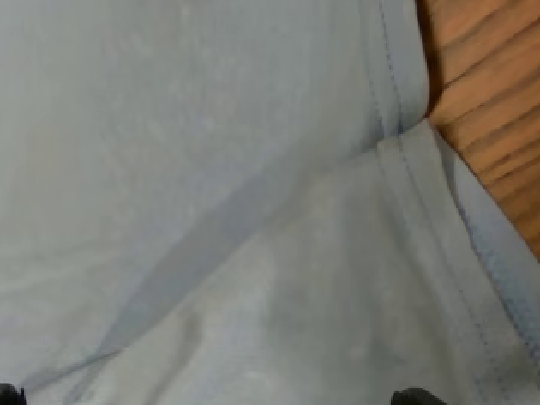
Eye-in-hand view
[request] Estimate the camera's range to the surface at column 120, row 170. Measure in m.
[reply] approx. 0.207 m
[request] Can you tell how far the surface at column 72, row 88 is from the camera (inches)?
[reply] approx. 8.2 in
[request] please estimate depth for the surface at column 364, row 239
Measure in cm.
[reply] approx. 18.1 cm
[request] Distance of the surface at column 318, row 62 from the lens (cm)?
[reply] approx. 17.7 cm
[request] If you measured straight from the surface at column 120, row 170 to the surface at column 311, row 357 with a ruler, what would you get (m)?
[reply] approx. 0.097 m
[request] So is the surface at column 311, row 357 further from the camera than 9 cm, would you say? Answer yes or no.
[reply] yes
